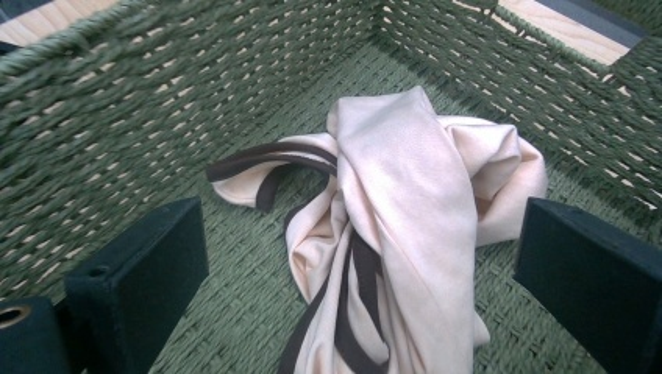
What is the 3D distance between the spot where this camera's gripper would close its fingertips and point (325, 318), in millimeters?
63

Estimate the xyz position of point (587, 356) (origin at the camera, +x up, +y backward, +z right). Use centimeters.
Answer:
(-9.5, -18.8, 14.4)

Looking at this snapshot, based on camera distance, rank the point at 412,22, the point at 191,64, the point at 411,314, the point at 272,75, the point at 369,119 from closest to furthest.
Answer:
the point at 411,314
the point at 191,64
the point at 369,119
the point at 272,75
the point at 412,22

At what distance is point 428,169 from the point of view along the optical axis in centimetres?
15.6

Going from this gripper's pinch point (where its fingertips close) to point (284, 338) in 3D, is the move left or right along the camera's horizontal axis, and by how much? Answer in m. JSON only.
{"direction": "left", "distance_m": 0.034}

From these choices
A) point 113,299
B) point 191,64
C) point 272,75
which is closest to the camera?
point 113,299

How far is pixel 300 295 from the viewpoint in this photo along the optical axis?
0.652 ft

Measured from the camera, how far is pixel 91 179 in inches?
6.96

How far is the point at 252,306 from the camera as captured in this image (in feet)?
0.64

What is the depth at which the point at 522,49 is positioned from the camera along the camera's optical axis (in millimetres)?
225

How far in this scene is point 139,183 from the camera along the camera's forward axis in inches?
8.01

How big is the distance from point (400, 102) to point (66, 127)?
0.17 metres

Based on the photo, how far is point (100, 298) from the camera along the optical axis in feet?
0.18

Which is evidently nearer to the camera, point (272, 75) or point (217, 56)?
point (217, 56)

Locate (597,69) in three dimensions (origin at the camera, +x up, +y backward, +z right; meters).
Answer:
(0.070, -0.202, 0.160)

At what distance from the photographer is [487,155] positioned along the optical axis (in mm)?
161

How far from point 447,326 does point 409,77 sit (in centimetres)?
20.2

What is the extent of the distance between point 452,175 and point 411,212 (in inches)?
1.01

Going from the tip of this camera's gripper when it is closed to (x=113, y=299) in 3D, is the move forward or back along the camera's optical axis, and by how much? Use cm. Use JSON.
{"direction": "back", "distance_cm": 5.6}

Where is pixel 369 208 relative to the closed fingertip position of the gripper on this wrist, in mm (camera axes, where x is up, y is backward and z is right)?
(-4, -48, 9)

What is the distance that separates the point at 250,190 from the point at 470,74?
0.619ft

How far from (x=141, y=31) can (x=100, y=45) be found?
1.7 cm

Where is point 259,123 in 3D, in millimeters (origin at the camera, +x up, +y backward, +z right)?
(47, -256, -53)

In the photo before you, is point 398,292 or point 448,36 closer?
point 398,292

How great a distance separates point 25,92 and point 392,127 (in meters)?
0.15

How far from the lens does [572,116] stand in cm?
22.9

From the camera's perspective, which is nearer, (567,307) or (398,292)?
(567,307)
